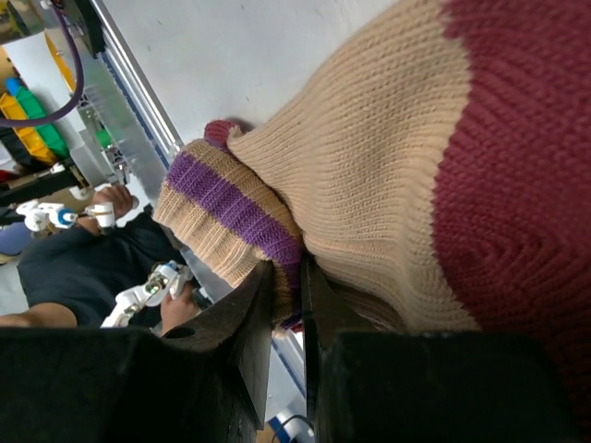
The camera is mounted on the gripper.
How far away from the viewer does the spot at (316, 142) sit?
The spot at (316, 142) sits about 90 mm away.
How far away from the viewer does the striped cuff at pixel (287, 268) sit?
The striped cuff at pixel (287, 268) sits about 132 mm away.
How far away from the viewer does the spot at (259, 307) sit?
The spot at (259, 307) sits about 98 mm away.
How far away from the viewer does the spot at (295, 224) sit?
The spot at (295, 224) sits about 135 mm away.
